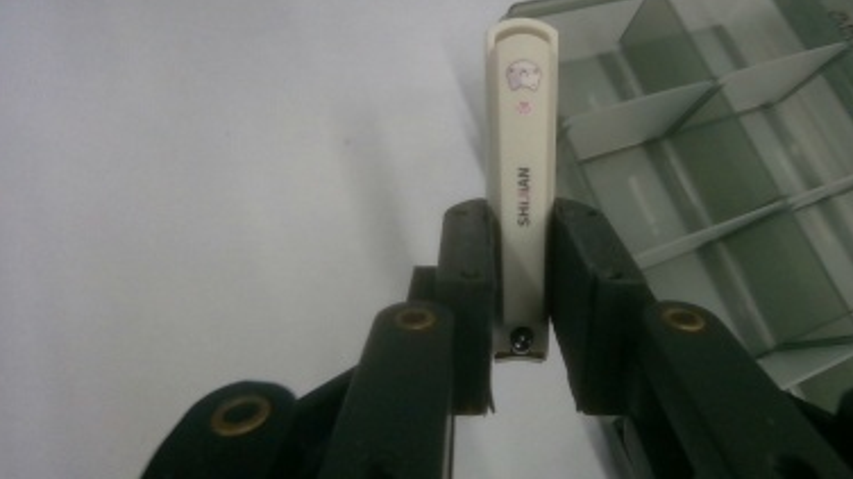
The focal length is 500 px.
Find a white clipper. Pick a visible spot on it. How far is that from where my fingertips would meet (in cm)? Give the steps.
Where the fingertips would meet: pixel (512, 235), depth ≈ 11.2 cm
White clipper: pixel (522, 39), depth ≈ 8.3 cm
Forward = object depth - fingertip depth = 8.3 - 11.2 = -2.9 cm
Right of the fingertips ≈ 0.0 cm
Down from the fingertips ≈ -3.5 cm
Distance = √(forward² + right² + down²) = √((-2.9)² + 0.0² + (-3.5)²) = 4.5 cm
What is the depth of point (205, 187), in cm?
17.6
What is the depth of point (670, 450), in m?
0.061
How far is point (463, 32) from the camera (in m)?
0.215
